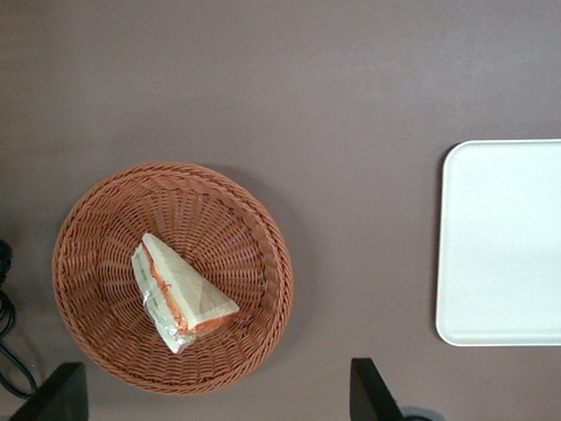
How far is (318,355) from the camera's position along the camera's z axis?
607mm

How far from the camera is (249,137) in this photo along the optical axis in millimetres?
557

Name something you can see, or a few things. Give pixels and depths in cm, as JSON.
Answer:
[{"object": "basket", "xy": [100, 315], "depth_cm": 58.1}]

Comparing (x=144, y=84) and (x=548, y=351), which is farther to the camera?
(x=548, y=351)

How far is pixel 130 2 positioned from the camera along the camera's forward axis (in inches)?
21.06

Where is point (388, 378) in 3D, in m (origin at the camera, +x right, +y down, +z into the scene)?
(0.147, 0.227, 0.608)

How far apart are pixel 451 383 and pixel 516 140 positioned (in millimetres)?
327

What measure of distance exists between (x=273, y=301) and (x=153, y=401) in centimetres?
24.4

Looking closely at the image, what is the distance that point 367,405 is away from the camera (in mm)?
120

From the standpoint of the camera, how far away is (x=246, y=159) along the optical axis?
56.3 centimetres

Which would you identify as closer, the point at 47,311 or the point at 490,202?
the point at 490,202

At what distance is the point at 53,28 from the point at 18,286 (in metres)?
0.338

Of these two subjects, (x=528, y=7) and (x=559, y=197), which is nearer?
(x=528, y=7)

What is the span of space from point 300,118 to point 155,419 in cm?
46.2

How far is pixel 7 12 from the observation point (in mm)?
543

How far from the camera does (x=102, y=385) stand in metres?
0.628

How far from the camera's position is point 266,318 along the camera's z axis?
56.1 cm

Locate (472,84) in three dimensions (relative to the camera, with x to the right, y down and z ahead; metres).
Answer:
(0.228, -0.149, 0.536)
